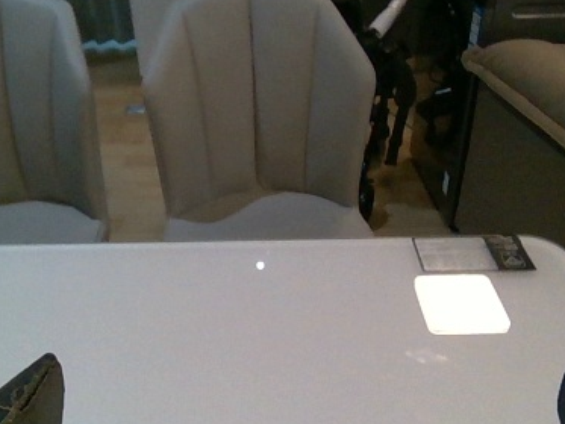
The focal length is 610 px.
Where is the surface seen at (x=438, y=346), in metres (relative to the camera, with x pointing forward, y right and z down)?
(0.630, 0.163, 0.141)

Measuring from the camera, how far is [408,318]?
66.6cm

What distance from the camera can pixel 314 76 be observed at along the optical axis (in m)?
1.133

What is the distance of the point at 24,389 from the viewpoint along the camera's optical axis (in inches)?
3.34

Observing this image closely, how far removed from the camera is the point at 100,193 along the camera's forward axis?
124.6 cm

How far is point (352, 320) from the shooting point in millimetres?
662

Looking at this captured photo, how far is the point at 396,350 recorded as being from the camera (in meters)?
0.622

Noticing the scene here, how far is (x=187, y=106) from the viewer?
111.5 cm

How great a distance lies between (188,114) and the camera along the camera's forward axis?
3.683 feet

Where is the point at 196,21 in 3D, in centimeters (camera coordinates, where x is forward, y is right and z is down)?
(109.7, -15.6, -34.0)

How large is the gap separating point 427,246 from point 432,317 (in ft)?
0.485

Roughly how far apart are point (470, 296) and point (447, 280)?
3.6cm

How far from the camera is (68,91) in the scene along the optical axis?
1122 millimetres

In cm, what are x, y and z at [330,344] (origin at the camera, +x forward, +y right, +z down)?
(63.0, 5.1, 14.0)

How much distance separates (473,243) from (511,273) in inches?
2.95
